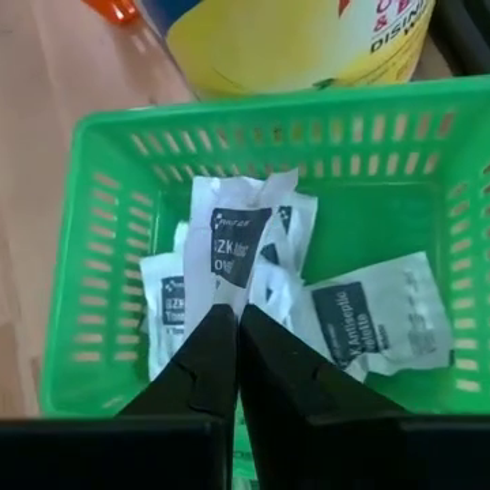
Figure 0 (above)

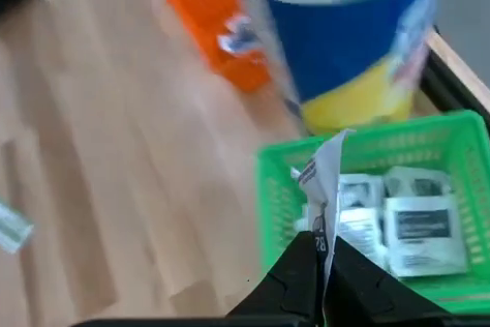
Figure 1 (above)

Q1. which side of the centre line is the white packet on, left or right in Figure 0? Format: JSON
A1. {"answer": "right"}

